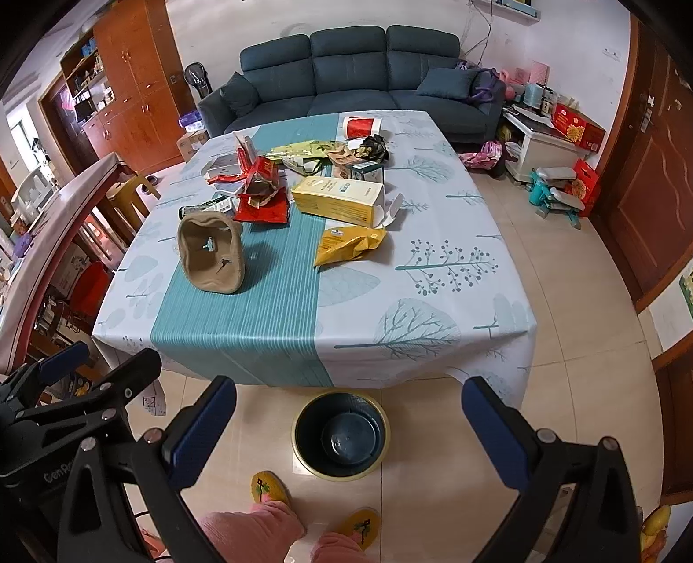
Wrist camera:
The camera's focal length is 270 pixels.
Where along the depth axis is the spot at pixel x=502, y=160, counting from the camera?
1.377 m or so.
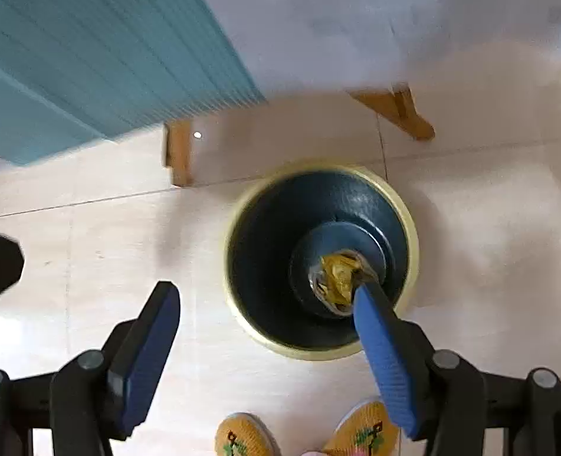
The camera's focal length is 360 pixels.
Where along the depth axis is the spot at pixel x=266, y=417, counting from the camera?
0.632 m or so.
